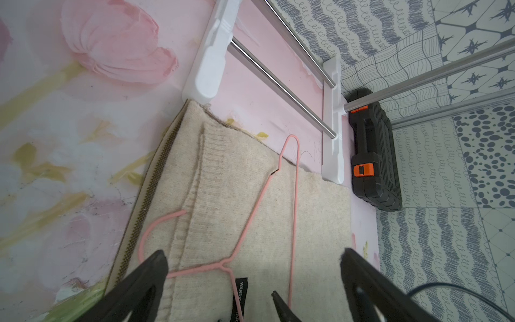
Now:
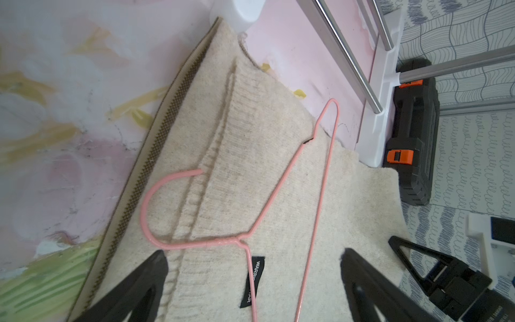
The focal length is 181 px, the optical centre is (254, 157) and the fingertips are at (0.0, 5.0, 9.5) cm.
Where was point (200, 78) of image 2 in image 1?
[178, 142]
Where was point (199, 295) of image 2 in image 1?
[191, 318]
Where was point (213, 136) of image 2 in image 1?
[192, 183]
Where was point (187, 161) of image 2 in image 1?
[173, 205]
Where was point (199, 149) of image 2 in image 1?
[181, 194]
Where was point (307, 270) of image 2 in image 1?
[291, 287]
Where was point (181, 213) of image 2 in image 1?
[171, 248]
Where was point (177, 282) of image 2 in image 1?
[172, 307]
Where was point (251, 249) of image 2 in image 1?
[234, 271]
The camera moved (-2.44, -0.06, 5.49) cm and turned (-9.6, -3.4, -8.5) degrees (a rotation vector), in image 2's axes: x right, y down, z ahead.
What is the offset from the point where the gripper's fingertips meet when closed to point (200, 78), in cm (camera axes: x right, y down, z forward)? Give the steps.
Same point in image 1: (178, 142)
Lens distortion: small, but non-square pixels can throw off triangulation
Depth by eye ≈ 15.1 cm
Right of the camera ≈ -4.5 cm
Down from the camera ≈ -6.1 cm
From the fingertips = (right, down, depth) − fingertips = (-4.5, -6.1, 15.1) − (0.0, 5.0, 9.5) = (-4.5, -11.1, 5.6) cm
Would closing now pinch that exact spot? no
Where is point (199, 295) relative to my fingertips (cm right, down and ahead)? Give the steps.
Same point in image 1: (191, 318)
Lens distortion: small
Without the rotation = (191, 318) rotated by (9.6, 3.4, 8.5) degrees = (191, 260)
Disparity in y = 260 − 295 = -35 px
Pixels from centre = 260 − 157 = 103 px
Depth = (focal length × move down − pixels from centre × move ahead) ÷ disparity = (181 × (-0.06) − 103 × 5.49) ÷ (-35) = (-10.86 − 565.47) ÷ (-35) = -576.33 ÷ (-35) = 16.5 cm
Right of the camera ≈ -5.0 cm
Down from the camera ≈ 11.8 cm
From the fingertips = (right, down, depth) − fingertips = (-5.0, 11.8, 16.5) − (0.0, 5.0, 9.5) = (-5.0, 6.8, 7.0) cm
Would closing now pinch that exact spot? no
